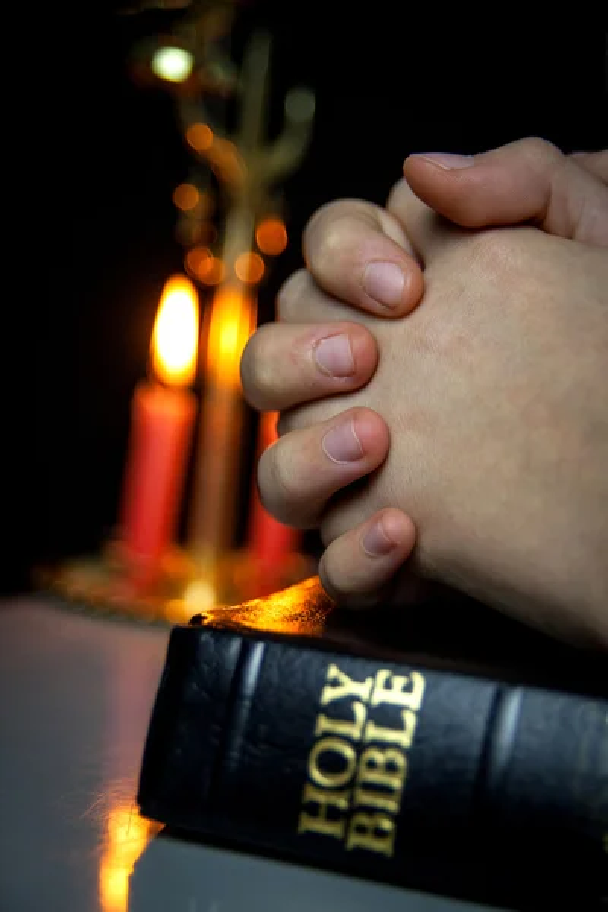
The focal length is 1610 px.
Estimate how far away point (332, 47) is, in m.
0.62
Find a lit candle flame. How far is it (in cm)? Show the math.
Pixel: (177, 333)
Edge pixels: (172, 385), (180, 275)
Apparent size = √((180 − 172)² + (385 − 275)²) = 110 px
True size ≈ 3.5 cm
Depth = focal length × true size / apparent size = 1610 × 3.5 / 110 = 51.2 cm
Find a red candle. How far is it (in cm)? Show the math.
Pixel: (160, 433)
Edge pixels: (139, 579), (181, 275)
Apparent size = √((181 − 139)² + (579 − 275)²) = 307 px
True size ≈ 10.0 cm
Depth = focal length × true size / apparent size = 1610 × 10.0 / 307 = 52.4 cm
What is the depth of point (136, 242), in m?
0.64
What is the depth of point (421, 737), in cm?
22.5
